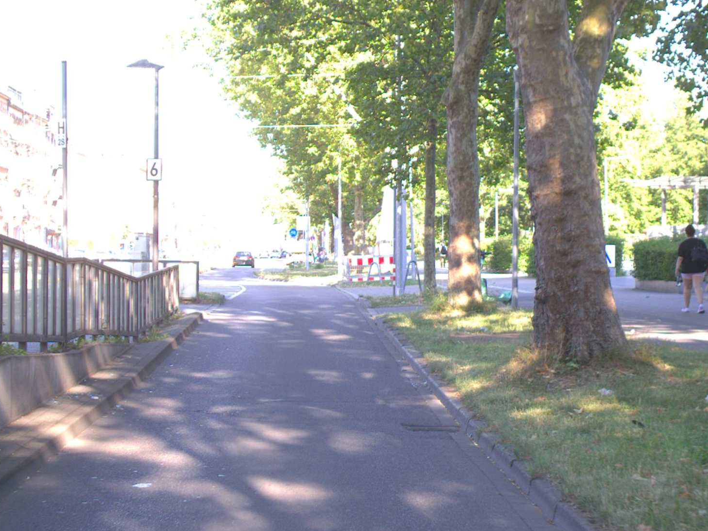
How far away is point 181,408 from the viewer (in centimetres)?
1611

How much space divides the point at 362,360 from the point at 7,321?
10.1 m

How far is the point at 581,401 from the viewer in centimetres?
1504

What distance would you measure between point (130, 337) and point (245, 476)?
10.3 meters

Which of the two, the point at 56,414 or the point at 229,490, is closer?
the point at 229,490

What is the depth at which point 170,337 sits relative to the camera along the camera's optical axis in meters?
24.7

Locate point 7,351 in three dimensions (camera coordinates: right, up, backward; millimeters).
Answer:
(-2615, -641, -12462)

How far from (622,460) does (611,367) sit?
5.24 meters

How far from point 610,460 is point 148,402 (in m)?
6.55

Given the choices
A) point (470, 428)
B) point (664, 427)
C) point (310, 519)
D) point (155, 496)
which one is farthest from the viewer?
point (470, 428)

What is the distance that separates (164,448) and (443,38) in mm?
24915

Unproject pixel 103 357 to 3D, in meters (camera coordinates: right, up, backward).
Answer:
(-2.67, -0.97, -17.56)

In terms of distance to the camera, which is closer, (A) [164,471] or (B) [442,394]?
(A) [164,471]

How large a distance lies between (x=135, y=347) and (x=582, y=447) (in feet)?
32.0

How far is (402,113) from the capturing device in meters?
41.1

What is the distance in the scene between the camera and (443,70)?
3705 centimetres

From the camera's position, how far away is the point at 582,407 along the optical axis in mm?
14722

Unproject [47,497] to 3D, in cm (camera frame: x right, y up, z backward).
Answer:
(-190, -143, -1025)

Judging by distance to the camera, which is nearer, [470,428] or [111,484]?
[111,484]

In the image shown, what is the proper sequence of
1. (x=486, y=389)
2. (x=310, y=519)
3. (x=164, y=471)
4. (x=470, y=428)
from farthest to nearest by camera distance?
(x=486, y=389) → (x=470, y=428) → (x=164, y=471) → (x=310, y=519)

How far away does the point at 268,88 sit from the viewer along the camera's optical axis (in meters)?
67.2

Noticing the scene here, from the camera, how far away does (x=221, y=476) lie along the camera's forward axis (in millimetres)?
11337

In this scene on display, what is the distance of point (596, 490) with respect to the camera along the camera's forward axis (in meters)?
9.84
